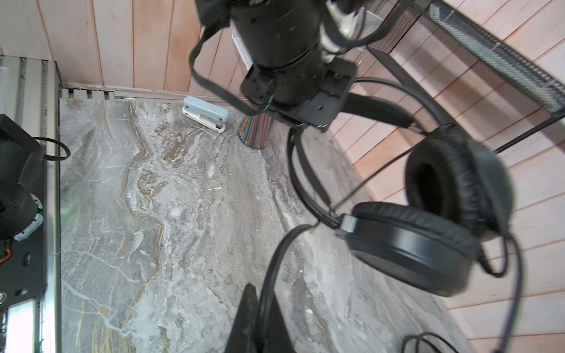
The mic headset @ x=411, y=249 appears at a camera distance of 18 cm.
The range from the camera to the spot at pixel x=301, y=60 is 16 cm.
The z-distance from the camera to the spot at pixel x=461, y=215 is 21 cm.
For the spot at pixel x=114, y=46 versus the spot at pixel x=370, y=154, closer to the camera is the spot at pixel x=114, y=46.
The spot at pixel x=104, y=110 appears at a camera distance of 38 cm.
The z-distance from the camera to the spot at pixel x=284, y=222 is 47 cm.
